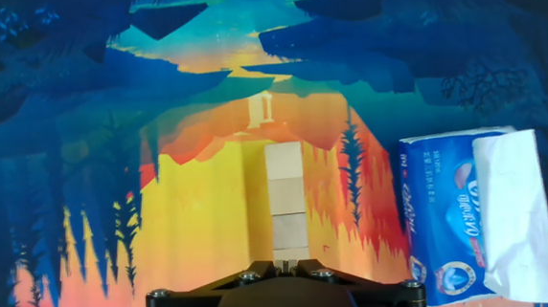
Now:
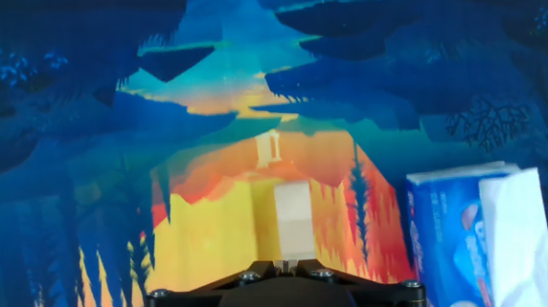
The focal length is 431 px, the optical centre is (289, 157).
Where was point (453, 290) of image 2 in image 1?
[445, 249]
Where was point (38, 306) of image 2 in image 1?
[21, 266]
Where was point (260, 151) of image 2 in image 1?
[251, 112]
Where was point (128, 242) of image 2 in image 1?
[115, 202]
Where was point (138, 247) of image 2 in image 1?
[125, 207]
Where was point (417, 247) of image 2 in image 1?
[409, 210]
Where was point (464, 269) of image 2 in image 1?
[456, 227]
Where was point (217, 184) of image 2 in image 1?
[208, 144]
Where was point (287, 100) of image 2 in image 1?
[281, 61]
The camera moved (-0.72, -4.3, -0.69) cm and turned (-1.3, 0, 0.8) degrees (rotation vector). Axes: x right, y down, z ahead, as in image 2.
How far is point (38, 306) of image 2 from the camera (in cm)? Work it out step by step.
In image 1: (21, 266)
Lens distortion: small
Without the rotation = (21, 266) rotated by (1.3, 0, -0.8) degrees = (24, 259)
Parallax in y = 259 - 306 = -47 px
Pixels from centre = 259 - 157 = 102 px
Depth = (focal length * move down - pixels from centre * move ahead) / parallax = (431 * (-4.3) - 102 * (-0.69)) / (-47) = (-1853.3 - (-70.38)) / (-47) = -1782.92 / (-47) = 37.9 cm
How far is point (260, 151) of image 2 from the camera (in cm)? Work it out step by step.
In image 1: (251, 112)
Lens distortion: small
Without the rotation = (251, 112) rotated by (1.3, 0, -0.8) degrees = (250, 103)
Parallax in y = 103 - 151 = -48 px
Pixels from centre = 103 - 157 = -54 px
Depth = (focal length * move down - pixels from centre * move ahead) / parallax = (431 * (-4.3) - (-54) * (-0.69)) / (-48) = (-1853.3 - 37.26) / (-48) = -1890.56 / (-48) = 39.4 cm
